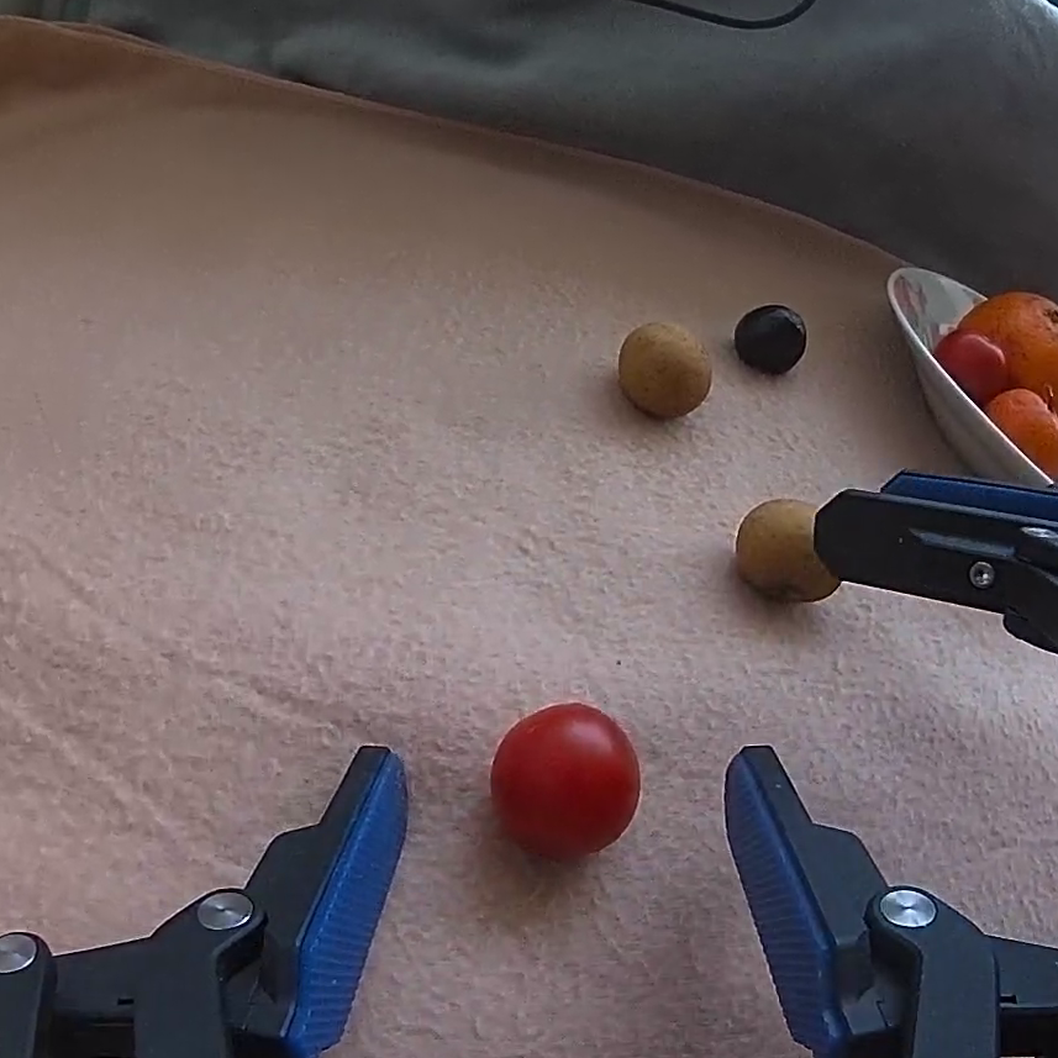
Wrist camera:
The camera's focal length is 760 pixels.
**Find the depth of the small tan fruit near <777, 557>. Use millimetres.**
173

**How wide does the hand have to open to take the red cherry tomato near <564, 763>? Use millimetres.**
24

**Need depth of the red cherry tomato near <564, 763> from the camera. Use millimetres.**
114

